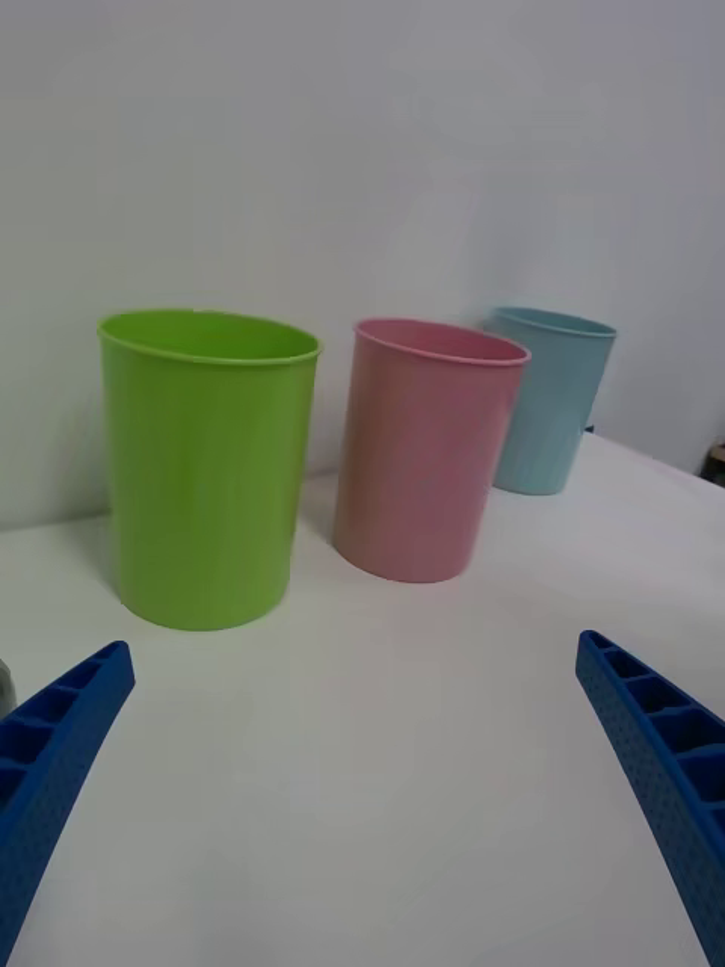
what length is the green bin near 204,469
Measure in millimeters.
265 mm
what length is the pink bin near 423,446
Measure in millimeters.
266 mm
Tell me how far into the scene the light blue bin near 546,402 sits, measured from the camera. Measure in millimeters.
746 mm
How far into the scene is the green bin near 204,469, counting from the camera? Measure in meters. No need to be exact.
0.41 m
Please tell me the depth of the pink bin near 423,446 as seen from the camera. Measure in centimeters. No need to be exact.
51 cm
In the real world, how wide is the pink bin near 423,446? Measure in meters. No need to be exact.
0.14 m
